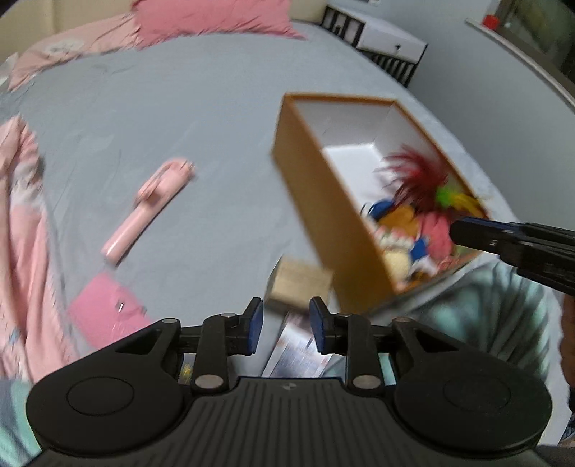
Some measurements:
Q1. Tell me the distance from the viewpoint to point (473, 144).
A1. 119.7cm, roughly.

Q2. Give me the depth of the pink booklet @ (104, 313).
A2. It's about 24.6cm away.

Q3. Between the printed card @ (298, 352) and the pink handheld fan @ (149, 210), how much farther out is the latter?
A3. The gap is 5.3cm.

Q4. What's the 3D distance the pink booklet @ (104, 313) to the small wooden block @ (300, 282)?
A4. Roughly 22.8cm in a straight line.

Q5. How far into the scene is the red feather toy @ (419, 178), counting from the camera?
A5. Its depth is about 36.2cm.

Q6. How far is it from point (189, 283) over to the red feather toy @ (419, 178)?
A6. The distance is about 35.4cm.

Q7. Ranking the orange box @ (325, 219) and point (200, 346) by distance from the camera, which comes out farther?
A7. The orange box @ (325, 219), I'd say.

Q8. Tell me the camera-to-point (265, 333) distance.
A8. I'd estimate 29.7cm.

